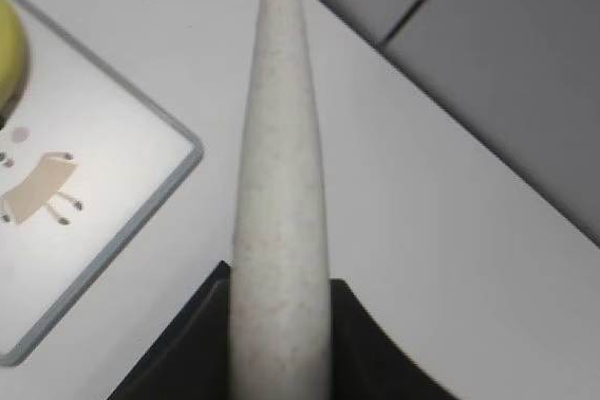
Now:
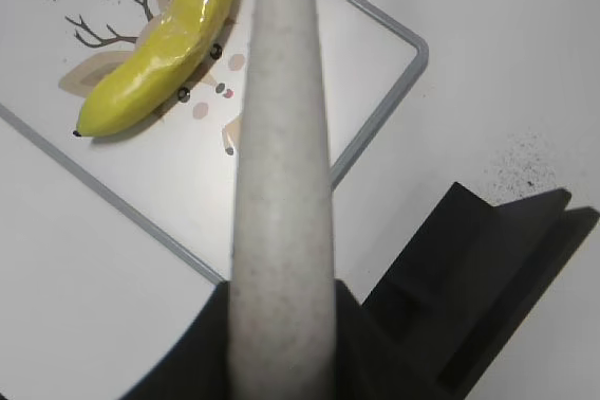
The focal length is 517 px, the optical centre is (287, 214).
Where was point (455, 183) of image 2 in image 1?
[221, 262]
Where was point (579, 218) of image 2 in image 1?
hidden
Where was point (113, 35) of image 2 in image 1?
out of view
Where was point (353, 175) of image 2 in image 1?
[131, 248]
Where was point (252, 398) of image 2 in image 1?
moved
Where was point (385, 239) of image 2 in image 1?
[156, 307]
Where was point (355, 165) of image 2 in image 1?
[133, 239]
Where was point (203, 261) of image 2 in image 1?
out of view
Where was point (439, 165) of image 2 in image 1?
[208, 243]
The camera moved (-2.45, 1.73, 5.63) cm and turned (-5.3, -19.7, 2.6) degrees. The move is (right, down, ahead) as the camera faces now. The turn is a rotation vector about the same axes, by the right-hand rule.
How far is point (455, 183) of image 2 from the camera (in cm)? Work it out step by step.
Same point in image 1: (221, 262)
Lens distortion: small
Without the rotation = (221, 262) rotated by (5.3, 19.7, -2.6) degrees = (402, 213)
Disparity in x = 402 - 455 = -53 px
Pixels from centre = 402 - 287 = 115 px
Depth = (focal length · move right - pixels from centre · move ahead) / disparity = (517 · (-2.45) - 115 · 5.63) / (-53) = (-1266.65 - 647.45) / (-53) = -1914.1 / (-53) = 36.1 cm
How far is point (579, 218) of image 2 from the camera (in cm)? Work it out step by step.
Same point in image 1: hidden, so can't triangulate
Estimated depth ≈ 23.2 cm
